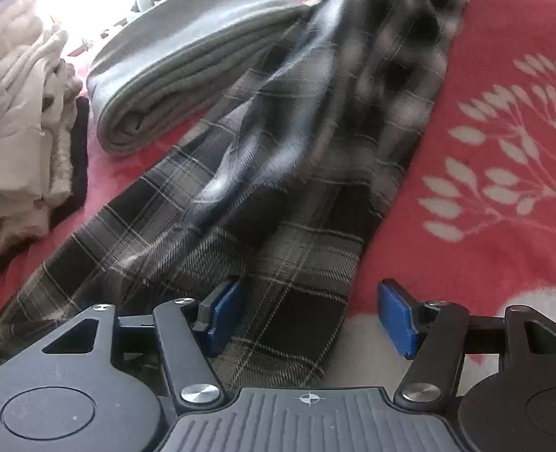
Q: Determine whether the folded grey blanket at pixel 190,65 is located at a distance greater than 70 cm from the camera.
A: No
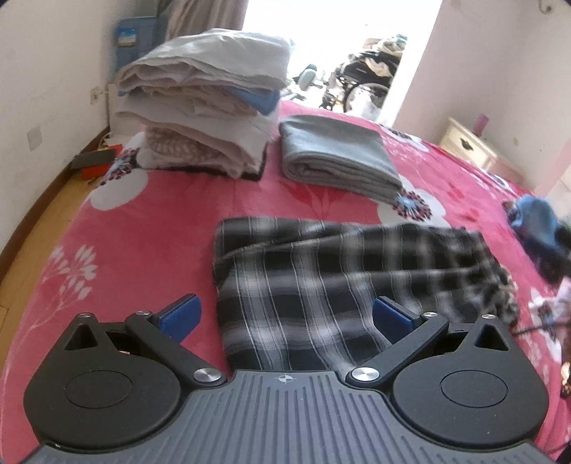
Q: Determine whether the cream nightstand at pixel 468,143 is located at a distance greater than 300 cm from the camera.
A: No
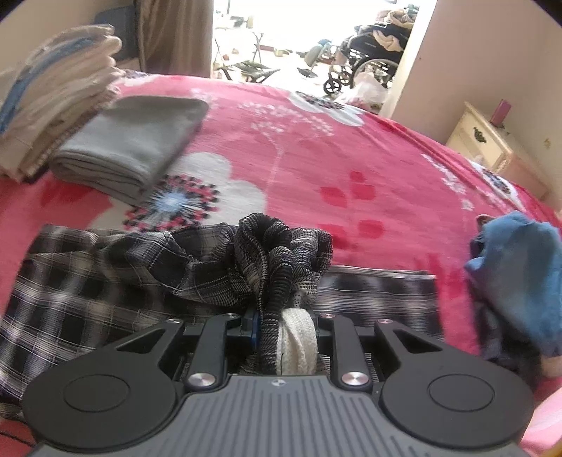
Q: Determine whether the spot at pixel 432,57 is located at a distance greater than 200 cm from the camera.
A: No
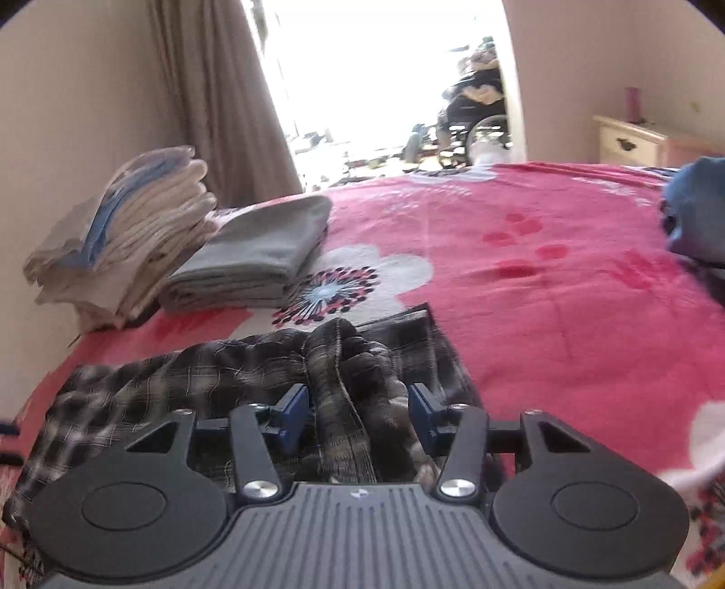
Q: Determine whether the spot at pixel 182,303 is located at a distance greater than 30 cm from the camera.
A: Yes
